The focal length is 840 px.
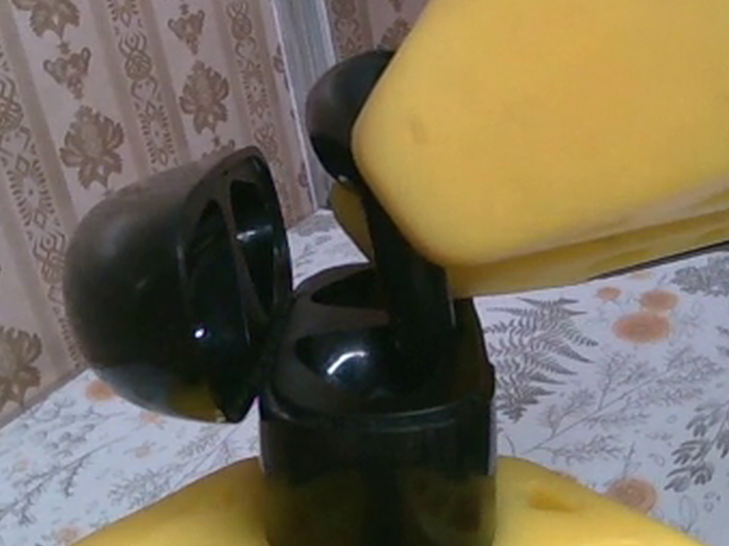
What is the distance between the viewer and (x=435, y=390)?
0.224 feet

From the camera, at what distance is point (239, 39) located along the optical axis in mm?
850

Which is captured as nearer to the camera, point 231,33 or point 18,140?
point 18,140

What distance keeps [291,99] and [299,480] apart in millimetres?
889

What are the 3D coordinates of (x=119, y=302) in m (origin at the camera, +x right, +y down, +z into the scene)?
(-0.019, 0.002, 0.066)

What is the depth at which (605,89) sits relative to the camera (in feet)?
0.187

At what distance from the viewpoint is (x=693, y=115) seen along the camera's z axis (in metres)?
0.055

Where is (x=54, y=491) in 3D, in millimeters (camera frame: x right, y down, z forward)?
(-205, 143, 565)

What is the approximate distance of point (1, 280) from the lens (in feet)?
2.201

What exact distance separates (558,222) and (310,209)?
92.2cm

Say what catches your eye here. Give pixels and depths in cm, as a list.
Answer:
- black charging case [379,478]: 6.4 cm

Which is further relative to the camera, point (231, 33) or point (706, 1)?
point (231, 33)

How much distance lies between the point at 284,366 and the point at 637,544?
33 mm

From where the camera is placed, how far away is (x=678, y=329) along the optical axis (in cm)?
60.9

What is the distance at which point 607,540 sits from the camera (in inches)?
2.84

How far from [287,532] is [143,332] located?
0.066 ft

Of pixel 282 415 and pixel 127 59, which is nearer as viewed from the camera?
pixel 282 415

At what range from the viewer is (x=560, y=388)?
573 mm
